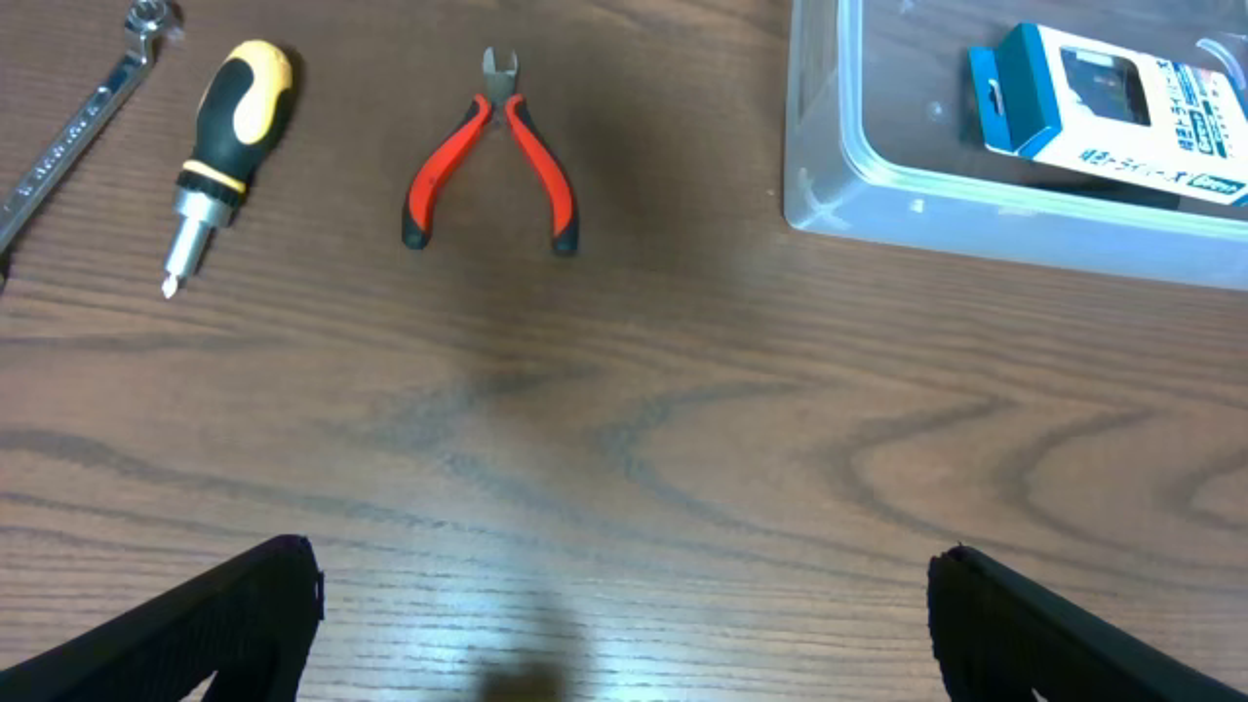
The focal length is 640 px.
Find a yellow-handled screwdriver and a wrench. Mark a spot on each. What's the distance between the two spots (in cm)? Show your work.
Yellow-handled screwdriver: at (248, 98), depth ~ 27.1 cm
Wrench: at (24, 197), depth ~ 27.3 cm
Gap in the image plane ~ 10.7 cm
Depth gap = 27.3 - 27.1 = 0.2 cm
Straight-line distance = sqrt(gap in the image plane**2 + depth gap**2) = sqrt(10.7**2 + 0.2**2) = 10.7 cm
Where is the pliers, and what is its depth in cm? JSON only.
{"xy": [500, 98], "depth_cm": 31.4}
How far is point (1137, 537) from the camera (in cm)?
33.0
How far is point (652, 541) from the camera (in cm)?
29.5
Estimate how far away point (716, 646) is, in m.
0.293
